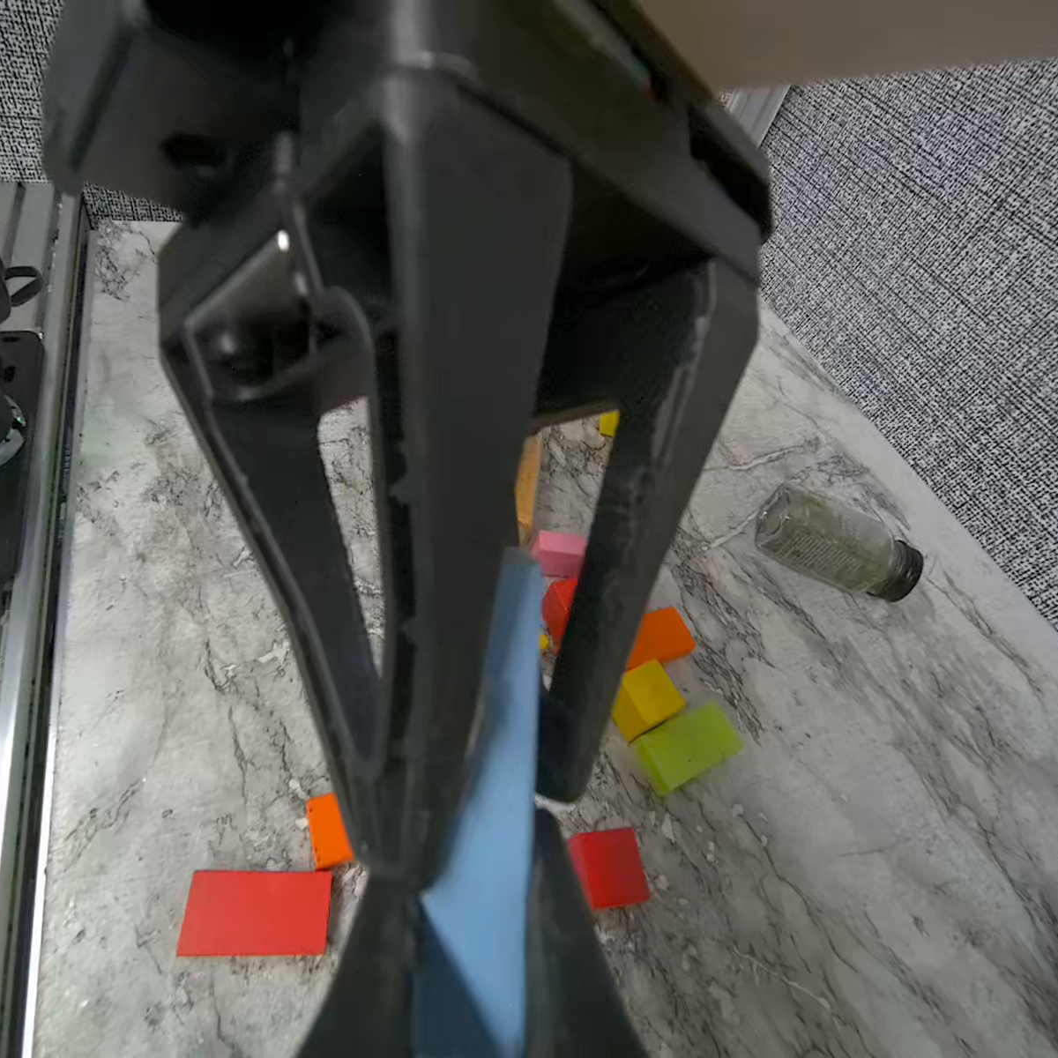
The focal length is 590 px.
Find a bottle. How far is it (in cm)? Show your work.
Position in the image: (838, 544)
Edge pixels: (823, 582), (853, 509)
Size in the image = √((853 − 823)² + (582 − 509)²) = 79 px
True size ≈ 5.7 cm
Depth = focal length × true size / size in the image = 590 × 5.7 / 79 = 42.6 cm
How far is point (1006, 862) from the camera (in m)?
0.361
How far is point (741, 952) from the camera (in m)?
0.302
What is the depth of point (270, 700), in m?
0.328
